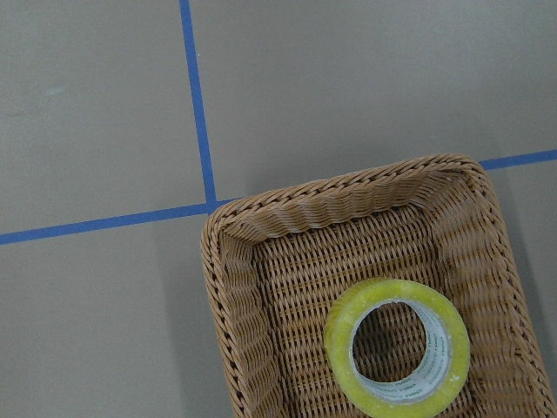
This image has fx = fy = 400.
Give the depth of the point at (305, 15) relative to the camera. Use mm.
Around 430 mm.

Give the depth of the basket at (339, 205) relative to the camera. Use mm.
Around 360 mm.

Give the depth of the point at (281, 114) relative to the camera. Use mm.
Around 416 mm.

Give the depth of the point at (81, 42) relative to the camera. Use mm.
Around 425 mm.

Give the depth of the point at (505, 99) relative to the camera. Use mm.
Around 419 mm.

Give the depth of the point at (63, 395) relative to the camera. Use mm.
Around 380 mm.

